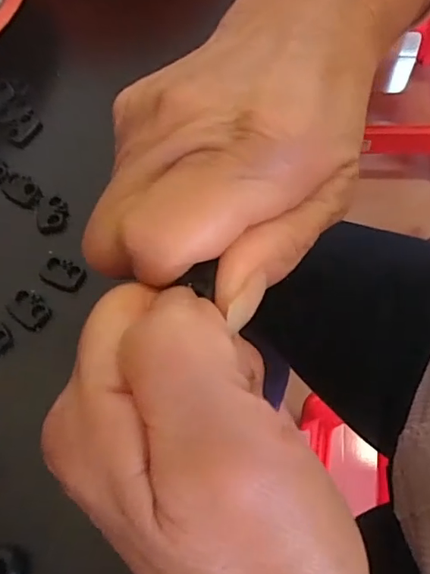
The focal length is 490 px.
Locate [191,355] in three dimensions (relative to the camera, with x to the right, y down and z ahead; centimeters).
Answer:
(-0.5, 1.4, 9.9)

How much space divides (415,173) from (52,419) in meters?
1.156

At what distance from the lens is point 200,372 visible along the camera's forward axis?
97 mm

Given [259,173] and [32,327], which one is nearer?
[259,173]

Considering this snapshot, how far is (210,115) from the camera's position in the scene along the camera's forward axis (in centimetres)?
12.5

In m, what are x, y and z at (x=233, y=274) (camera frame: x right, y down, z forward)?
(0.005, -0.003, 0.126)

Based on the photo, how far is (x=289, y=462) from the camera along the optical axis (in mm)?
95

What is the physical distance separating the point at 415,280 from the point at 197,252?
0.365 metres

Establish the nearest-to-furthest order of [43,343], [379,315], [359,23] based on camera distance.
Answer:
[359,23], [43,343], [379,315]

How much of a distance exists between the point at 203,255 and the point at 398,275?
1.188 feet

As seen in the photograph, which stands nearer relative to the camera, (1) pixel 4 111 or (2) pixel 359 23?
(2) pixel 359 23

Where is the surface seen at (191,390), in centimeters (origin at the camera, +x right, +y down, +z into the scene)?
(-0.5, 2.0, 9.6)

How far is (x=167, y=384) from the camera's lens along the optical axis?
97 millimetres

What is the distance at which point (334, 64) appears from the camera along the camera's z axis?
14.8 cm

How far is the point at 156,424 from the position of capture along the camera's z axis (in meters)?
0.096

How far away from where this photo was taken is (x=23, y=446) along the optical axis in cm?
18.7

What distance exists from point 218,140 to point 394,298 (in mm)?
360

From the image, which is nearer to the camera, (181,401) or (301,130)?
(181,401)

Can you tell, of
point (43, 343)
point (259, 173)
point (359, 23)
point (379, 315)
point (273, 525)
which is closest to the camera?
point (273, 525)

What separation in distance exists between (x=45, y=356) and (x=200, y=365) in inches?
4.74

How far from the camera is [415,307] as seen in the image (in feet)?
1.424

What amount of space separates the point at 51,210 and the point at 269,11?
0.124 m

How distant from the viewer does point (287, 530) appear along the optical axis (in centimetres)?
9.3
